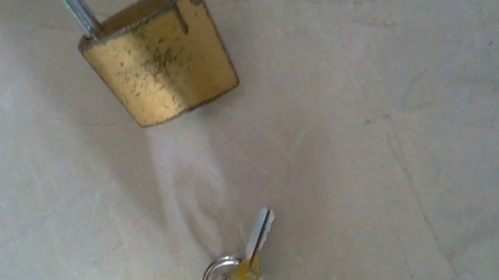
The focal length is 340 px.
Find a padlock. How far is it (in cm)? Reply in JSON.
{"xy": [159, 64], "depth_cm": 7.7}
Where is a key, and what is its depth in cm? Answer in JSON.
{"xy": [248, 275], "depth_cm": 9.5}
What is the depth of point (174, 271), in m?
0.101
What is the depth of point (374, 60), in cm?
8.9
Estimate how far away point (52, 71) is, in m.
0.101
